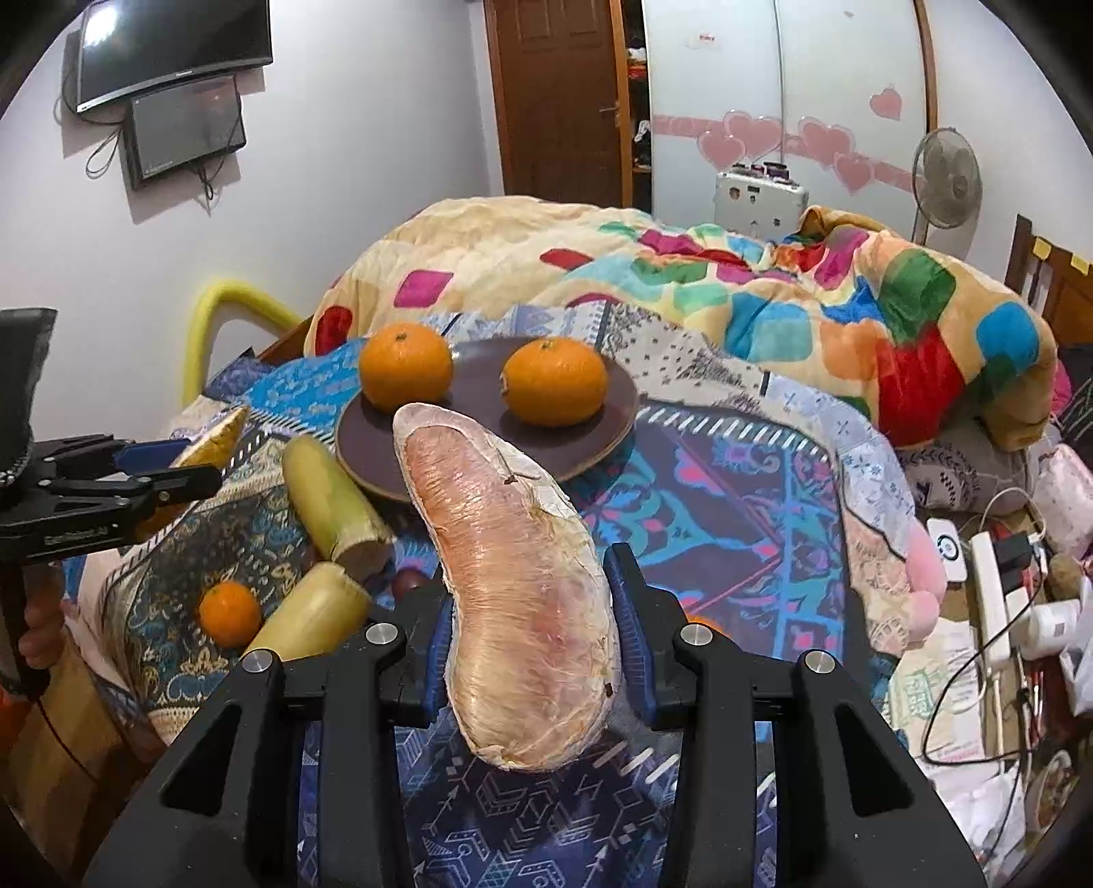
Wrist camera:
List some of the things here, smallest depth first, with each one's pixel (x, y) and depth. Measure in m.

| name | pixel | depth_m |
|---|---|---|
| orange fruit | [229, 612] | 0.146 |
| dark red grape | [406, 580] | 0.168 |
| orange fruit | [548, 382] | 0.233 |
| brown round plate | [365, 445] | 0.250 |
| orange fruit | [402, 364] | 0.254 |
| colorful blanket | [875, 352] | 0.383 |
| yellow foam tube | [240, 293] | 1.024 |
| white case | [751, 202] | 1.226 |

